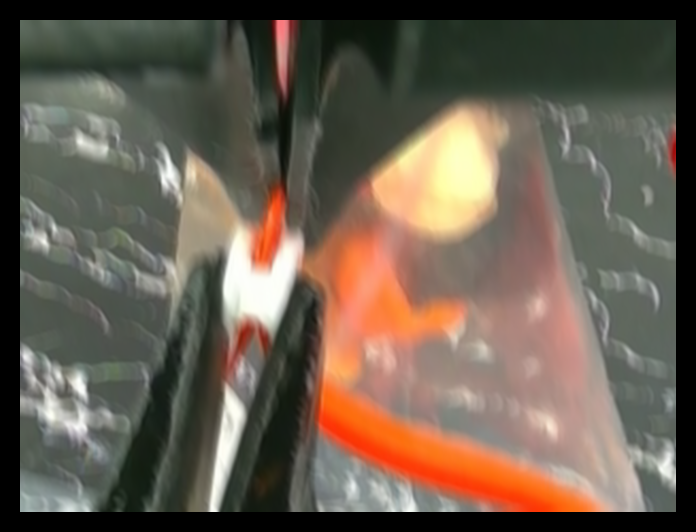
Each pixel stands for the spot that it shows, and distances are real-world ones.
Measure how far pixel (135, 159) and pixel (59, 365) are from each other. about 15.3cm
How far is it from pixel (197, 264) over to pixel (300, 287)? about 1.5cm
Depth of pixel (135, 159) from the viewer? about 39.2cm
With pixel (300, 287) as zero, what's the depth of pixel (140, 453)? about -2.0cm
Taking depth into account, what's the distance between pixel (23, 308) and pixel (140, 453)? about 38.4cm
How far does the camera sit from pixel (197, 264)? about 11.6cm
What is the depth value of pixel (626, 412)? about 52.1cm
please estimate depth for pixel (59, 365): about 47.3cm
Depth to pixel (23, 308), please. about 44.5cm
